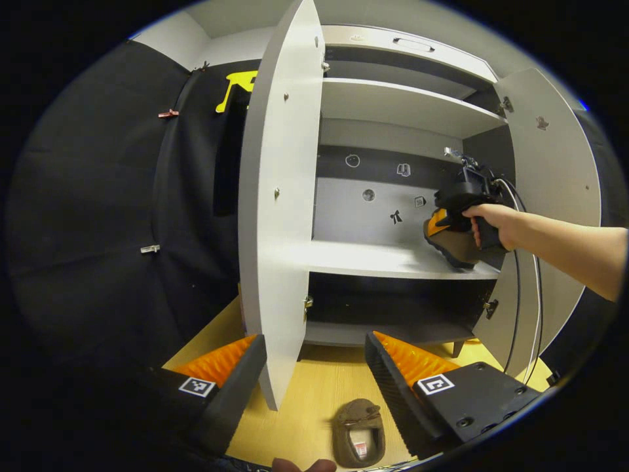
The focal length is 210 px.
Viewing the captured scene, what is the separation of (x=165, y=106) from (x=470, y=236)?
52.60 inches

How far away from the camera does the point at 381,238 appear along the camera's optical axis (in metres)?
0.669

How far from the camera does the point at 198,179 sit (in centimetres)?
83.8

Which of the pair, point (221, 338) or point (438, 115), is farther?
point (221, 338)

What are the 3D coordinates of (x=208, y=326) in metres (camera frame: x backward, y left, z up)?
(-0.626, 0.386, -0.371)

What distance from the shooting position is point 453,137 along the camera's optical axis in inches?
21.73

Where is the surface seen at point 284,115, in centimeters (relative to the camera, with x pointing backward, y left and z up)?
(-15.5, 2.6, 12.0)

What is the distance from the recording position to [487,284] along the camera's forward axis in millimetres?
396

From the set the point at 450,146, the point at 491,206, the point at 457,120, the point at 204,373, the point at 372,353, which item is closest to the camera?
the point at 204,373

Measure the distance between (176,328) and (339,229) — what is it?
1.035m

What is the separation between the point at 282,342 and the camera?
241 mm

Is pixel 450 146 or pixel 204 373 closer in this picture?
pixel 204 373

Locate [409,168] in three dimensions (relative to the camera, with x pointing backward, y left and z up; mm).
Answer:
(-606, -310, 250)

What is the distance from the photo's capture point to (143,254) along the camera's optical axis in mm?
700

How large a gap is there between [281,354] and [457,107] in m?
0.688

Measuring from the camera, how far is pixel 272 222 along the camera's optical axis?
0.168m

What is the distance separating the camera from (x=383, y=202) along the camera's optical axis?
641 millimetres

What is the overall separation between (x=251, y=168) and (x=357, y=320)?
50.8cm

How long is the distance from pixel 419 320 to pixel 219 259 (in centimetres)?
88.2

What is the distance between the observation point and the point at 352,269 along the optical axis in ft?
1.341

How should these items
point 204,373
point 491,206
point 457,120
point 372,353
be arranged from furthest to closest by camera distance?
point 457,120, point 491,206, point 372,353, point 204,373

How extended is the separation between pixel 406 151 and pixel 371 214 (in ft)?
0.899
